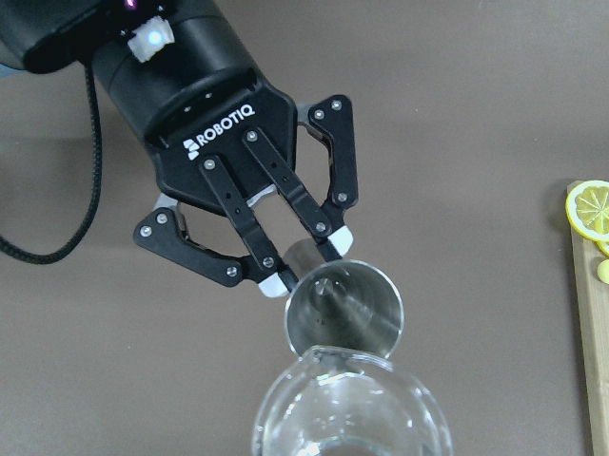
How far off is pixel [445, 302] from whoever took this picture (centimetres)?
39.9 cm
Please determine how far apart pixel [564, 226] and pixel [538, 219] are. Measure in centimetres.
2.5 cm
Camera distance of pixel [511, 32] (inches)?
18.6 in
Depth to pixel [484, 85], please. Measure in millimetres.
456 mm
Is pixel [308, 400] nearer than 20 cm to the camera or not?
yes
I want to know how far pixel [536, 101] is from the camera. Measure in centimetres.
45.1 cm
